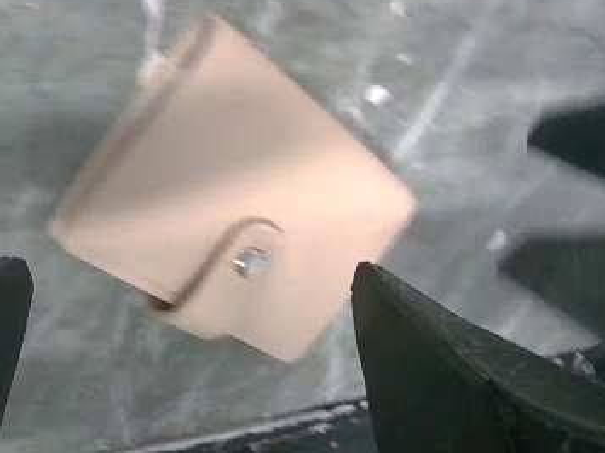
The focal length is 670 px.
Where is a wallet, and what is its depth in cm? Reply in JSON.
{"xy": [225, 198], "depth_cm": 19.7}
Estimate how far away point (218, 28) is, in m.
0.189
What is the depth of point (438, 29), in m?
0.228
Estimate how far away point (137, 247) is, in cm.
19.0
